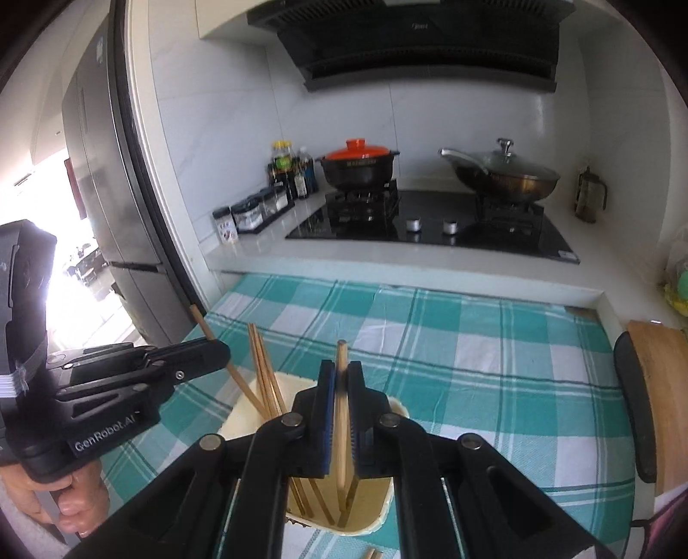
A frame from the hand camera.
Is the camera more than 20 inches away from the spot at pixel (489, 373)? No
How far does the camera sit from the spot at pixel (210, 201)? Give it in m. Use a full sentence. The spot at pixel (210, 201) lies at roughly 0.691 meters from the camera.
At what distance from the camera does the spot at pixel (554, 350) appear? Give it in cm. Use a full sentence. From the viewpoint of this photo, the spot at pixel (554, 350) is 32.8 centimeters away.
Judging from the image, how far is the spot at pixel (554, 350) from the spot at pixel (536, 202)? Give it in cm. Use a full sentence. The estimated distance from the spot at pixel (536, 202) to the spot at pixel (554, 350) is 41.1 centimeters.
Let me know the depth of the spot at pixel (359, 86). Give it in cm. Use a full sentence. In this image, the depth of the spot at pixel (359, 86) is roughly 73.0 centimeters.
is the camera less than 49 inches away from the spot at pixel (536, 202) Yes
